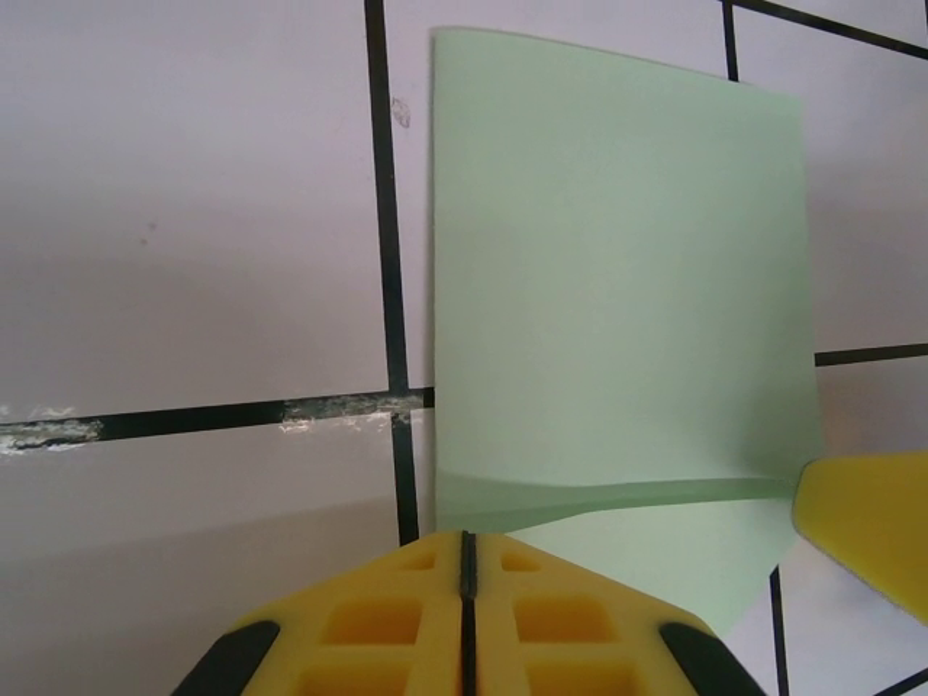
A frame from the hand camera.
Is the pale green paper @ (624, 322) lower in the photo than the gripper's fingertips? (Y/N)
N
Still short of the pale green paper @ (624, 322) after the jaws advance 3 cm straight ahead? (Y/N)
Y
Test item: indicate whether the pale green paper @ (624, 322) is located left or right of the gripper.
right
